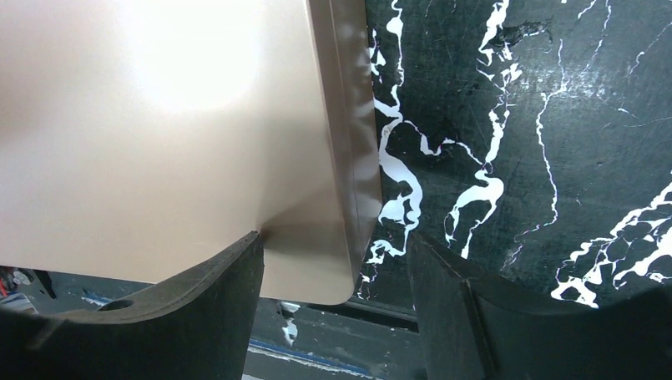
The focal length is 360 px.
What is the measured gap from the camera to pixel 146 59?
0.400 ft

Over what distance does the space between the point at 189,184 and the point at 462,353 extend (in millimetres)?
115

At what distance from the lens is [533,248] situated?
0.193 metres

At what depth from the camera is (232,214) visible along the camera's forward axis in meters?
0.148

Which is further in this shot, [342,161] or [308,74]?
[342,161]

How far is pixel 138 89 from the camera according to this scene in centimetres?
12.9

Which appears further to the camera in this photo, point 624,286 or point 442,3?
point 624,286

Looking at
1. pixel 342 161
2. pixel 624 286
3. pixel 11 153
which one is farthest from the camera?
pixel 624 286

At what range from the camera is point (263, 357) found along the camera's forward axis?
333 millimetres

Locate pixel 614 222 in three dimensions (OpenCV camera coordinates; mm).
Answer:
(135, 16, 172)

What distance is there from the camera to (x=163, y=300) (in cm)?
7.9

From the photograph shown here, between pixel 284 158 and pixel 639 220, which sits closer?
pixel 284 158

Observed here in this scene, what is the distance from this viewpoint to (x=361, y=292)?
0.825ft

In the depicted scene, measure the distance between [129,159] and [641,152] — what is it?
0.708ft

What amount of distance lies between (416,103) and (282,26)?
0.086 metres

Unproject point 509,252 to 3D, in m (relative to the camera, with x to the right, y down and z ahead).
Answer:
(0.096, 0.035, 0.198)

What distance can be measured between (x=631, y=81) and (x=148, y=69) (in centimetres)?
18.2

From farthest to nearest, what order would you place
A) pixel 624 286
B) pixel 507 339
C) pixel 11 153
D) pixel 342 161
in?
pixel 624 286 → pixel 11 153 → pixel 342 161 → pixel 507 339

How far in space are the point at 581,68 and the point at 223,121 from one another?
0.142 metres

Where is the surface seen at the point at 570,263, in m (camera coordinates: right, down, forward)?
(0.126, 0.039, 0.190)

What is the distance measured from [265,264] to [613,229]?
168 millimetres

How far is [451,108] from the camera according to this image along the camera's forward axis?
16.7 cm

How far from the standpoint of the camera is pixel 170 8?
0.111 m
